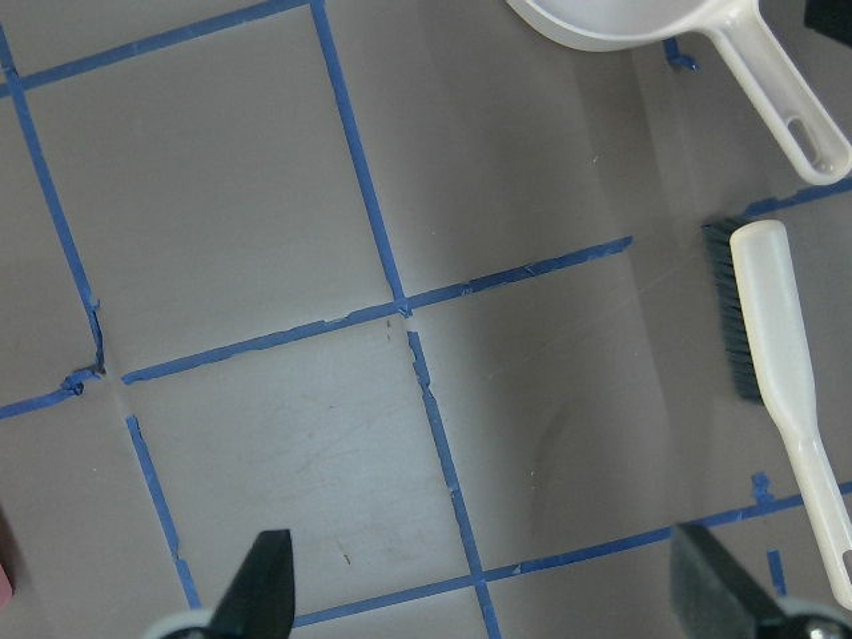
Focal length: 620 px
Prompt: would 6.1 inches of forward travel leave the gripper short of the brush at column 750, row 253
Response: yes

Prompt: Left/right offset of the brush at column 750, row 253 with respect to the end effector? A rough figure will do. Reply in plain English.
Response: My estimate is 8 inches to the right.

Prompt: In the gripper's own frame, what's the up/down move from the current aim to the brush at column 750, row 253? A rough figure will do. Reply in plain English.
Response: Should be 3 inches up.

